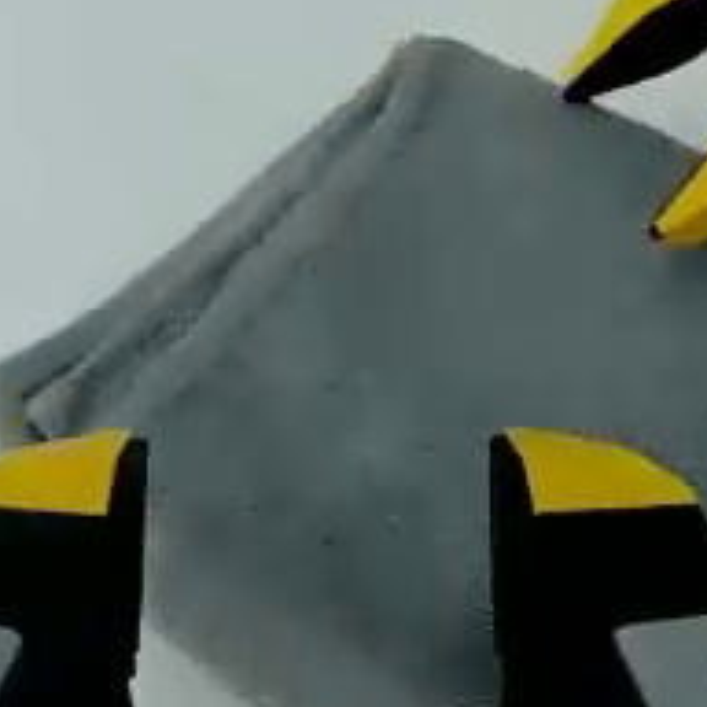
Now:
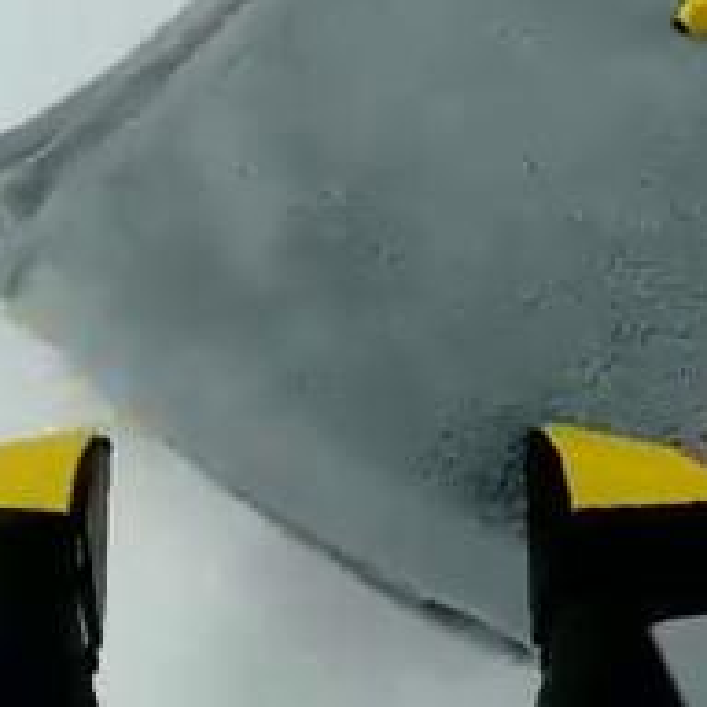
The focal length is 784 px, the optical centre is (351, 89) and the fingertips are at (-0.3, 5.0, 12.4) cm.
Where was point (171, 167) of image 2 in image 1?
[226, 385]
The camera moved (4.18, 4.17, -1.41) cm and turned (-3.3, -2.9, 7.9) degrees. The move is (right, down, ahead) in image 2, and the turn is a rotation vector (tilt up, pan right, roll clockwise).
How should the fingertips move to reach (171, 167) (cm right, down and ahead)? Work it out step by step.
Same point in image 1: (226, 385)
Lens distortion: too large to triangulate
Depth by eye ≈ 19.1 cm
Right of the camera = (x - centre x) · depth / focal length = (171 - 351) · 19.1 / 784 = -4.4 cm
Down from the camera = (y - centre y) · depth / focal length = (167 - 89) · 19.1 / 784 = 1.9 cm
Offset = (right, down, depth) - fingertips = (-4.4, 1.9, 19.1) - (-0.3, 5.0, 12.4) = (-4.1, -3.1, 6.7) cm
Is that point where the fingertips would close? no
